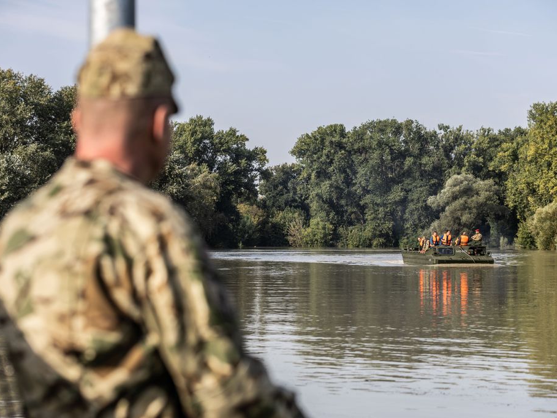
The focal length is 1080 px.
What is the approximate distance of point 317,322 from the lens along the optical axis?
18951 mm

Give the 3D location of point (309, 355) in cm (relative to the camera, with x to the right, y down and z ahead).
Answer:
(40, 191, 1404)

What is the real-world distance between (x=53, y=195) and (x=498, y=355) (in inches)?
482

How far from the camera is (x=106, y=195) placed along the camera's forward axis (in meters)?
2.38

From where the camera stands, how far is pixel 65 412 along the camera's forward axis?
7.86ft

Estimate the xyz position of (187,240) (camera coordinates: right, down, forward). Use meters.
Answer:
(-0.20, 0.07, 2.32)

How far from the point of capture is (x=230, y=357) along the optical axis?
2303mm

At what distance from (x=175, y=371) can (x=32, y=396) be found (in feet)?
1.23

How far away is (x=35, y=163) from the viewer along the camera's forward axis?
60676mm

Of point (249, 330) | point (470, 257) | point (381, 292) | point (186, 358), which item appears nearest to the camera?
point (186, 358)

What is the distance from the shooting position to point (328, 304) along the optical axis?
23.4m

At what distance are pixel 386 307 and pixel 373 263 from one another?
3270cm

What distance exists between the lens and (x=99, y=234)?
2.31 metres

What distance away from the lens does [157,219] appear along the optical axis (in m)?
2.31

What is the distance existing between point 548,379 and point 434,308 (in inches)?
419

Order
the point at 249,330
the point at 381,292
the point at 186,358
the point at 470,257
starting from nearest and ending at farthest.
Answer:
the point at 186,358, the point at 249,330, the point at 381,292, the point at 470,257

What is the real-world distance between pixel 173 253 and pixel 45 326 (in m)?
0.34

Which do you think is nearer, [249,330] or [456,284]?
[249,330]

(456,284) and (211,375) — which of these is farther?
(456,284)

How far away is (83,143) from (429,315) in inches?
734

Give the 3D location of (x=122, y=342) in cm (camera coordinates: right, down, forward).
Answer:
(-34, 29, 232)

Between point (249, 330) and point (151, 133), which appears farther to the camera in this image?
point (249, 330)

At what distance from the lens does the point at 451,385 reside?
11.4 metres
